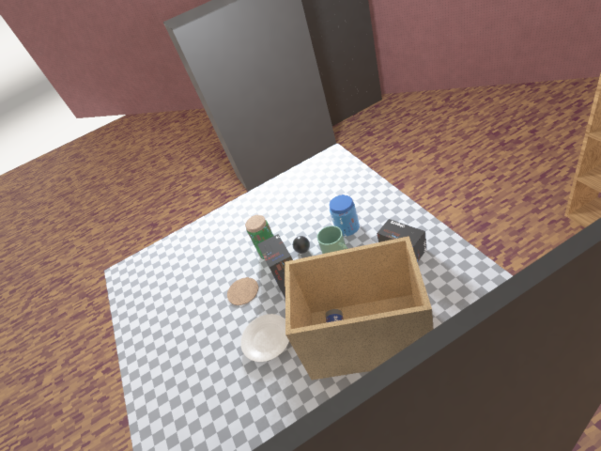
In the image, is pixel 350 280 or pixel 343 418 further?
pixel 350 280

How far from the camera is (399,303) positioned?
106.9 cm

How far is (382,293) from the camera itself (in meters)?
1.069

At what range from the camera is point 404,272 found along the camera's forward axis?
1.009 meters

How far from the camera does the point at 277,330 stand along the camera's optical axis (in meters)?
1.110

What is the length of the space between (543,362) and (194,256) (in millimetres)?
1114

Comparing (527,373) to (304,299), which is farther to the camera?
(304,299)

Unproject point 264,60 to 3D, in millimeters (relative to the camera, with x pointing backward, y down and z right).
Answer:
(-2618, -1069, -235)

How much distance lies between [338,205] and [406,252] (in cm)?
32.9

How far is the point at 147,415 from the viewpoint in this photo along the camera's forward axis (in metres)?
1.039

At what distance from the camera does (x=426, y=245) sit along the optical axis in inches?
46.49

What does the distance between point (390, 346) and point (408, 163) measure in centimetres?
217.2

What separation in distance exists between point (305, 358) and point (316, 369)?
2.44 inches

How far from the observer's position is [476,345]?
41.2 centimetres

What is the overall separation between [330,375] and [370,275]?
0.261 meters

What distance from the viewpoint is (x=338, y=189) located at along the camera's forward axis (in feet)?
4.807

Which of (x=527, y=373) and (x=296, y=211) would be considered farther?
(x=296, y=211)

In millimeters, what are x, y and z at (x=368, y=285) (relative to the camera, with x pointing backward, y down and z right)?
(-1042, 154, 176)

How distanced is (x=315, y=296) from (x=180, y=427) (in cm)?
46.3

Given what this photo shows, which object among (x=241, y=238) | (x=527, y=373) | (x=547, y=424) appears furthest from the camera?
(x=241, y=238)

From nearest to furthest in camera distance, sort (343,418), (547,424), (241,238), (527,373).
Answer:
(343,418) < (527,373) < (547,424) < (241,238)

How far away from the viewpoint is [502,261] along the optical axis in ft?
6.924

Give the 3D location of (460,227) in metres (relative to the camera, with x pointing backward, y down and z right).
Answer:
(-2.340, 0.014, 0.928)
